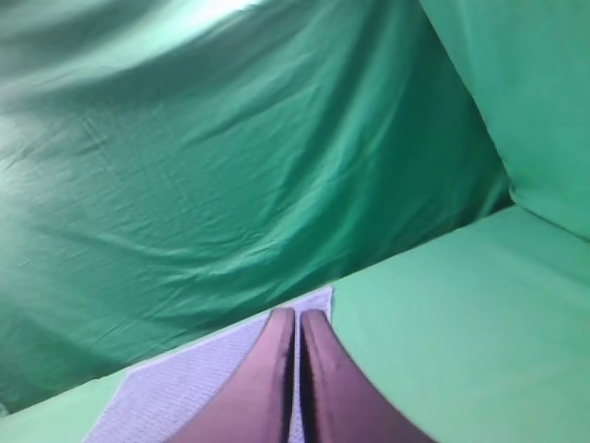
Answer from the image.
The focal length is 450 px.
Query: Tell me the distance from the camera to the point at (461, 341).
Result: The depth is 0.474 m.
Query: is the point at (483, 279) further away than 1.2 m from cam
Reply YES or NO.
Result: NO
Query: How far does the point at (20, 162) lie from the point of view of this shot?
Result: I'd say 0.793 m.
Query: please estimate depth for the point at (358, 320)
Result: That's 0.606 m.
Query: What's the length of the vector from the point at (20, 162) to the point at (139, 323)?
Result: ~0.354 m
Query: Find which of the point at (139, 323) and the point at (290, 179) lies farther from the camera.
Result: My answer is the point at (139, 323).
